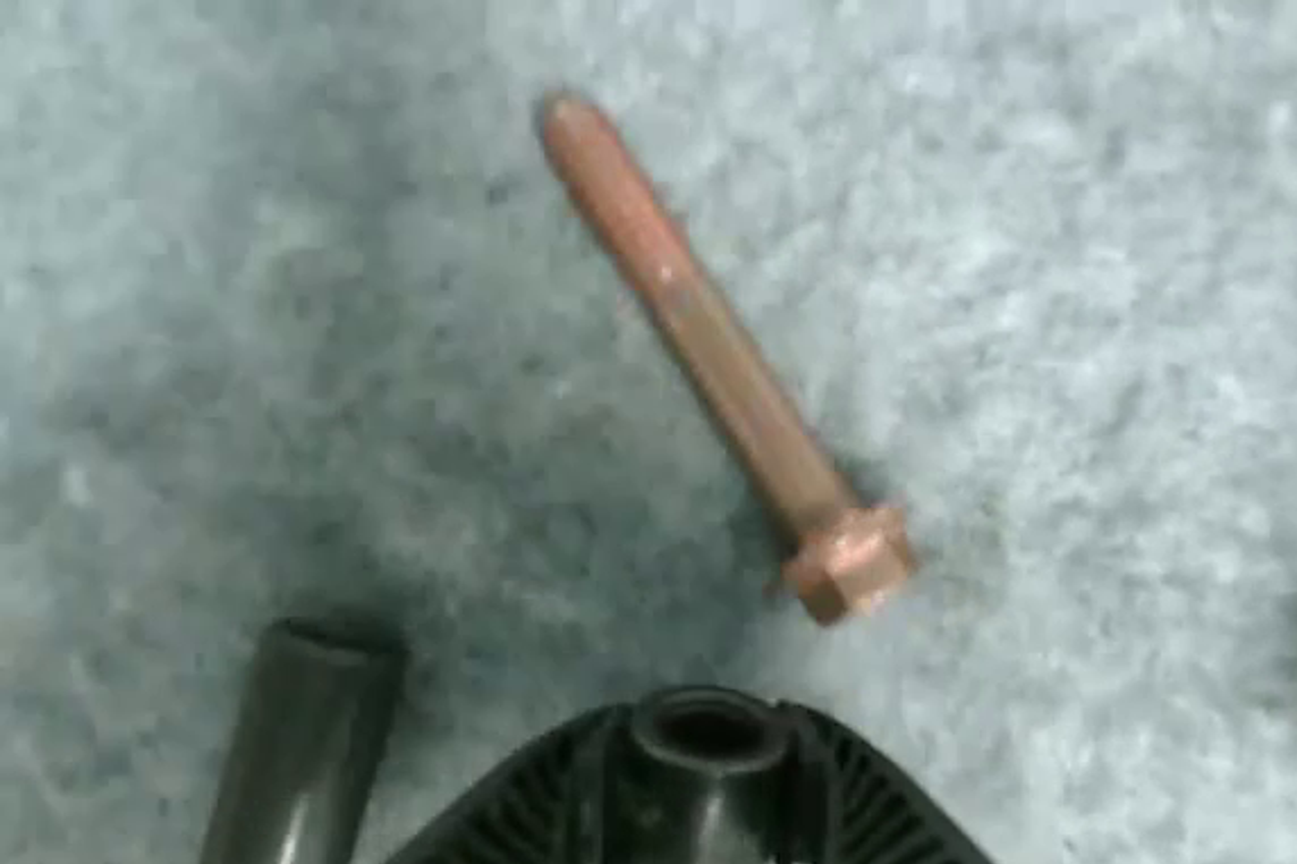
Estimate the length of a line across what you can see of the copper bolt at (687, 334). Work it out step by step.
True size ≈ 7.2 cm
Opposite edges: (540, 134), (880, 598)
Size in the image = √((880 − 540)² + (598 − 134)²) = 575 px
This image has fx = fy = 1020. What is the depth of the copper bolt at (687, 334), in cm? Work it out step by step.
Distance = focal length × true size ÷ size in the image = 1020 × 7.2 ÷ 575 = 12.8 cm
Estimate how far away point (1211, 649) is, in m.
0.127
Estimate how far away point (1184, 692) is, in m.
0.128
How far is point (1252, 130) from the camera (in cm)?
12.6
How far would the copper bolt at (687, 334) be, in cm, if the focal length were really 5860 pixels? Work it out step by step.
Distance = focal length × true size ÷ size in the image = 5860 × 7.2 ÷ 575 = 73.4 cm
